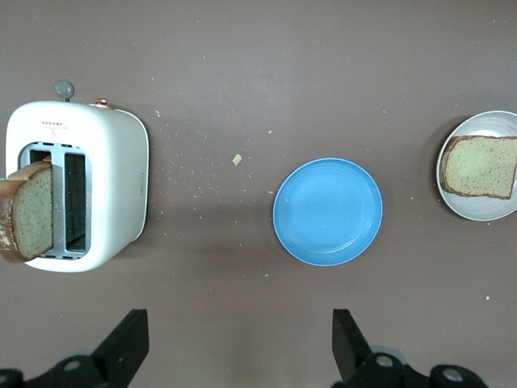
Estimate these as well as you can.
To drop the bread slice near x=26, y=191 out of the shot soonest, which way should the camera pan, left or right?
right
Hit the toaster near x=95, y=143 sideways toward the nearest side edge of the frame. Which way is that, left or right?
left
If someone accidentally deleted half the image and the toaster near x=95, y=143 survived, which half went, left or right?
right
